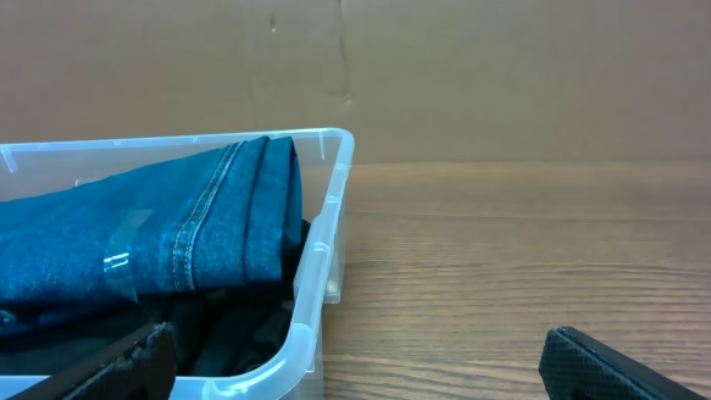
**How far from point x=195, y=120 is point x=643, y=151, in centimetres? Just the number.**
70.9

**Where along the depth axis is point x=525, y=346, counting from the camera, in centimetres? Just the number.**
30.8

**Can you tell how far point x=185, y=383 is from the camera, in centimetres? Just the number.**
13.5

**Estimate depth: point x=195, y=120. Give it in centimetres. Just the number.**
65.5

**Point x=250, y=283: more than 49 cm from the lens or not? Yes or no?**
no

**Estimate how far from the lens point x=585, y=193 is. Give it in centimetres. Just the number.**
51.1

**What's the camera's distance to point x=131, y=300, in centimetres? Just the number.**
21.2

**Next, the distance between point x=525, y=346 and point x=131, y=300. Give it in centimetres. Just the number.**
27.8

